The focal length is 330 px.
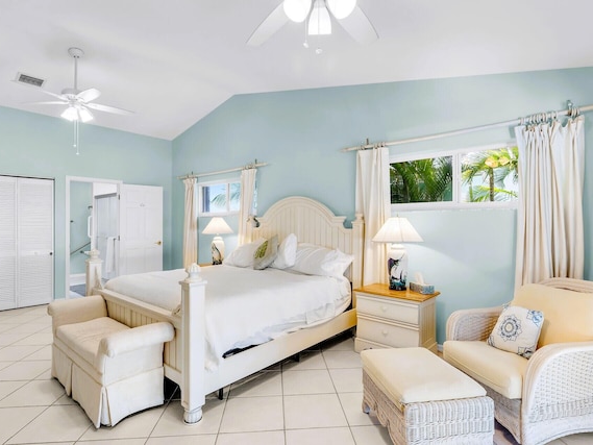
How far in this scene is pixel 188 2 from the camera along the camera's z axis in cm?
264

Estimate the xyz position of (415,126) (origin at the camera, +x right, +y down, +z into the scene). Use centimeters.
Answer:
(124, -100, 342)

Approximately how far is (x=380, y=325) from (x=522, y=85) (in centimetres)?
245

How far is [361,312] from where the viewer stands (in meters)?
3.26

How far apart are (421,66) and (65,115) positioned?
12.3ft

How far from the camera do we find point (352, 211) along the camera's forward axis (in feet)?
12.7

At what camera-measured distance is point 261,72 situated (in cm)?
384

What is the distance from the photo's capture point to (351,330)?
150 inches

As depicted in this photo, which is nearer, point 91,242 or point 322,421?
point 322,421

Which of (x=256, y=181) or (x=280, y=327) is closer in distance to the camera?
(x=280, y=327)

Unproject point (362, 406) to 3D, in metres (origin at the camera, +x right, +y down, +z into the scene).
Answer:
(0.46, 1.29, 2.30)

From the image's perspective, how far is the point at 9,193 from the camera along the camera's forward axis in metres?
4.76

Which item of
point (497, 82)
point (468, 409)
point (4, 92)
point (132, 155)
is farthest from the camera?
point (132, 155)

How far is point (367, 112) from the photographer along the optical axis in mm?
3748

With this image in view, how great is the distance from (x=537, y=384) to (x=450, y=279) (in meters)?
1.49

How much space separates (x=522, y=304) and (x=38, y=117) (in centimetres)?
641

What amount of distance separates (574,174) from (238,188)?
4214 mm

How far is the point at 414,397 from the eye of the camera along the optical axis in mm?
1676

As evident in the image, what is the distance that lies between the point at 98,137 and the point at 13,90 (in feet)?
4.18

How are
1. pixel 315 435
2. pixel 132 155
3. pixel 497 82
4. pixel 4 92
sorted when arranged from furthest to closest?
pixel 132 155, pixel 4 92, pixel 497 82, pixel 315 435

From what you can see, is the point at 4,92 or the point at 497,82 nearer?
the point at 497,82

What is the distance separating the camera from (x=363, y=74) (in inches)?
138

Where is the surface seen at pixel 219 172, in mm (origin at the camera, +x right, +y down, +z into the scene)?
(-1247, -814, 5386)
